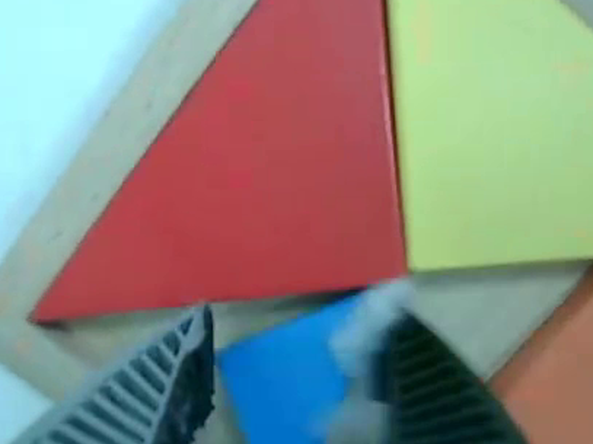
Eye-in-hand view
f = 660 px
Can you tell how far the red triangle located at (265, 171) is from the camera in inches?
4.5 in
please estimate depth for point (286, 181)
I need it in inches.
4.5 in
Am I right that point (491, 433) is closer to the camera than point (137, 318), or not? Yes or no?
Yes
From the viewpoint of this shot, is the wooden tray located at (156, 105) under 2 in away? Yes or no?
No
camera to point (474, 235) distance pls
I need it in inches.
4.6 in
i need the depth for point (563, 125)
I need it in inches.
4.5 in
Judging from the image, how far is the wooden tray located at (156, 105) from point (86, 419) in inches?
2.1 in
